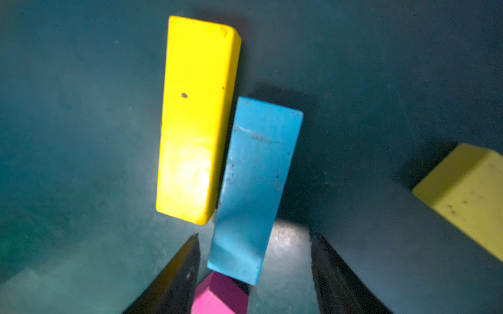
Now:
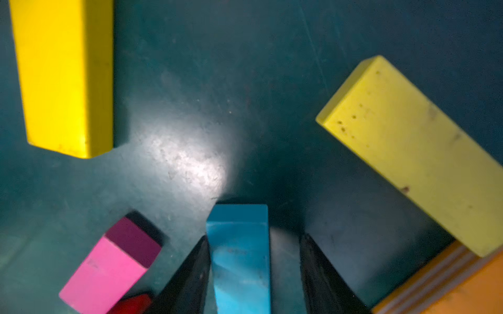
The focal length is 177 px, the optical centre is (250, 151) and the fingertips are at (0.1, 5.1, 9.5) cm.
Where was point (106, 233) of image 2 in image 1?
[210, 287]
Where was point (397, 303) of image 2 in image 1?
out of view
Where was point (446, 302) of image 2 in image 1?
out of view
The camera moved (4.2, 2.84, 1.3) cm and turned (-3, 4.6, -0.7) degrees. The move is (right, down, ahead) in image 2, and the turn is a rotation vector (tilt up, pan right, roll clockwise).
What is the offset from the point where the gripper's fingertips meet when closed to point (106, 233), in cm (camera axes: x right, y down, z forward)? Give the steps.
Same point in image 1: (210, 287)
Lens distortion: small
Without the rotation = (210, 287) rotated by (3, -4.6, 0.7) degrees = (195, 275)
Parallax in x = 195 - 106 = 89 px
Pixels from centre = 195 - 250 = -55 px
Depth = (focal length * move right - pixels from centre * move ahead) / parallax = (177 * 4.2 - (-55) * 1.3) / 89 = (743.4 - (-71.5)) / 89 = 814.9 / 89 = 9.2 cm
Right of the camera ≈ -7.5 cm
Down from the camera ≈ 4.0 cm
From the fingertips = (right, down, depth) - fingertips = (-7.5, 4.0, 9.2) - (0.1, 5.1, 9.5) = (-7.6, -1.1, -0.3) cm
Would the fingertips close on that exact spot? no
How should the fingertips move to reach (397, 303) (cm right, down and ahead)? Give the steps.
Same point in image 1: out of view, so can't triangulate
Depth by eye ≈ 9.4 cm
Right of the camera ≈ 7.8 cm
Down from the camera ≈ 7.6 cm
From the fingertips = (right, down, depth) - fingertips = (7.8, 7.6, 9.4) - (0.1, 5.1, 9.5) = (7.7, 2.5, -0.1) cm
Would the fingertips close on that exact spot? no
